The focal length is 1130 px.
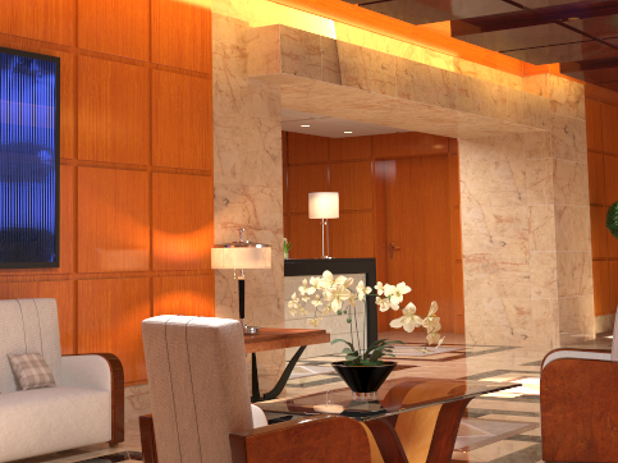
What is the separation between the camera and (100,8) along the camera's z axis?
817cm

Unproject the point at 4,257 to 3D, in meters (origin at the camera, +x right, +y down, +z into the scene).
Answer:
(-1.97, 0.17, 7.30)

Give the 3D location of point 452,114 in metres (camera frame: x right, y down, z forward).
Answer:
(1.60, -1.32, 12.72)

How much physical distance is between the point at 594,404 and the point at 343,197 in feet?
38.5

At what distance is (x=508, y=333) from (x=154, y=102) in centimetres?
776

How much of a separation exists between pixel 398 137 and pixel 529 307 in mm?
3797

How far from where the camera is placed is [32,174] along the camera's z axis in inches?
296

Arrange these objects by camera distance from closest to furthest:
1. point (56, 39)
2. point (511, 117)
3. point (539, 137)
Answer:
point (56, 39) → point (511, 117) → point (539, 137)

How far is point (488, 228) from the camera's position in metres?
15.2

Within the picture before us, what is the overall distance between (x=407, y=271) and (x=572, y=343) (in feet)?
11.2

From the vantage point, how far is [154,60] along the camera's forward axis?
341 inches

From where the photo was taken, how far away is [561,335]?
579 inches

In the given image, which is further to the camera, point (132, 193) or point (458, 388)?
point (132, 193)

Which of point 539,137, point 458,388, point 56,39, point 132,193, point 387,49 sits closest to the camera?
point 458,388

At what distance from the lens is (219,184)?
9392mm

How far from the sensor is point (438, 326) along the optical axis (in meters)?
5.54

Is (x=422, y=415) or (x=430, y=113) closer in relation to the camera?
(x=422, y=415)

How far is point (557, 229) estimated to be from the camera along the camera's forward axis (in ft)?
48.4

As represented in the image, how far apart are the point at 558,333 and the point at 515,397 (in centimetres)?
532

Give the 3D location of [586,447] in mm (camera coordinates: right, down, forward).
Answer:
(1509, 1166, 6369)

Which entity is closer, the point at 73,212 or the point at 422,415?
the point at 422,415

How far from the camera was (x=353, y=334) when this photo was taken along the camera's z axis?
14214mm

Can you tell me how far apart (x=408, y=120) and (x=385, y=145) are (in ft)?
14.1
